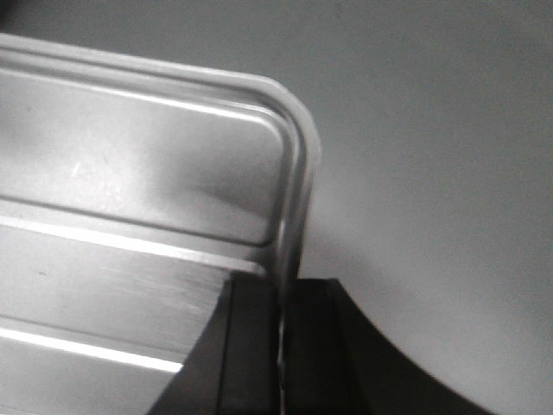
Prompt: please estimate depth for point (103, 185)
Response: The depth is 14.0 centimeters.

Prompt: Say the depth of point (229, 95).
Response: The depth is 11.5 centimeters.

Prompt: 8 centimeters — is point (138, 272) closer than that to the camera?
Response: nope

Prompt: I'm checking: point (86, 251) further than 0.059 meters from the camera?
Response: yep

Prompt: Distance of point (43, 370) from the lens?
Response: It's roughly 14.5 centimeters from the lens.

